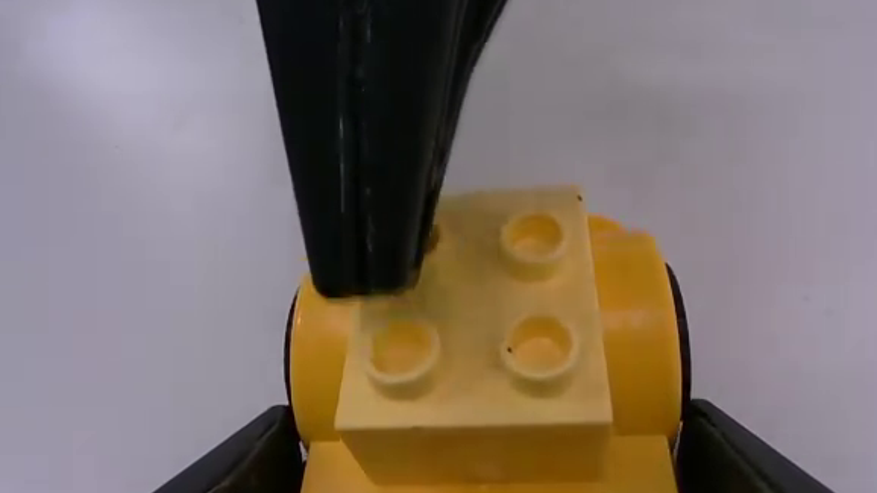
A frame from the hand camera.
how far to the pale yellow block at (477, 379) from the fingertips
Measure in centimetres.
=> The fingertips are 2.5 cm from the pale yellow block at (477, 379).
